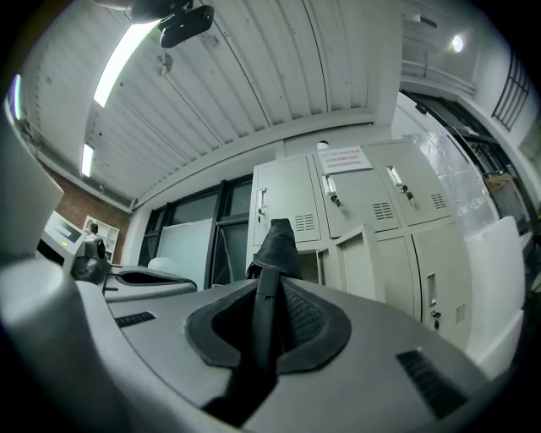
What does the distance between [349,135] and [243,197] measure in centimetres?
154.6

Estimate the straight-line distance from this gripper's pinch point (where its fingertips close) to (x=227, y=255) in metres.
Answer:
1.589

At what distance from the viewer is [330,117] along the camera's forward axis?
1143 millimetres

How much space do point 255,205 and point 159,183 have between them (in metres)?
3.004

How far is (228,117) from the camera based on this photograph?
1.282m

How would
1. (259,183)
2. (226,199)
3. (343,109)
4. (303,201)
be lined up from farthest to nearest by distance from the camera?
1. (226,199)
2. (343,109)
3. (259,183)
4. (303,201)

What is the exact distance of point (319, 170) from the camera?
52.4 centimetres

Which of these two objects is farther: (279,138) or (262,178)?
(279,138)

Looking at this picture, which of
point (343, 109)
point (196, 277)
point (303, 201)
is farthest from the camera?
point (196, 277)

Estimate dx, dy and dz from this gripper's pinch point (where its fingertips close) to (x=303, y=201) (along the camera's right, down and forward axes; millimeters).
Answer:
(134, -105, 390)

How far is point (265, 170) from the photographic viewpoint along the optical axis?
648 mm

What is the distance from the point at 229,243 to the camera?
1.565 m

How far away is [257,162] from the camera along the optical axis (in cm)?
160.1

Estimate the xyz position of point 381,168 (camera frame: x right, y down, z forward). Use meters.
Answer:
(0.461, -0.194, 0.421)

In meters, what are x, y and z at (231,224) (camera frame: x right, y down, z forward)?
(-0.506, 0.121, 1.544)

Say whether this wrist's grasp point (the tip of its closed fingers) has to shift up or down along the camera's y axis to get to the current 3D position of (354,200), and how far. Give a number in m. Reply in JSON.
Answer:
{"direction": "up", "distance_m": 0.104}

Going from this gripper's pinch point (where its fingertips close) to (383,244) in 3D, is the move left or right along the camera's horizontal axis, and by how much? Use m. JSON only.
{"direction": "right", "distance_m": 0.365}

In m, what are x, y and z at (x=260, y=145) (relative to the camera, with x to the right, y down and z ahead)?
(-0.137, -0.855, 1.465)

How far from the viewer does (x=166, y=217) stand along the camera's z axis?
231.4 centimetres

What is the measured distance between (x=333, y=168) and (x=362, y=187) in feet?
0.468

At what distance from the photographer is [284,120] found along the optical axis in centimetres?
132.7

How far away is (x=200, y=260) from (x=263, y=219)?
57.23 inches

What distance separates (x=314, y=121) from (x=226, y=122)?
1.058 m

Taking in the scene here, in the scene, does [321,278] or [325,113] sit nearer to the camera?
[321,278]

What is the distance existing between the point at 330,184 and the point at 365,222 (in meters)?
0.195

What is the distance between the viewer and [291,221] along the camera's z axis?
0.485 metres

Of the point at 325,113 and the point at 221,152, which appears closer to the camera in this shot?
the point at 325,113
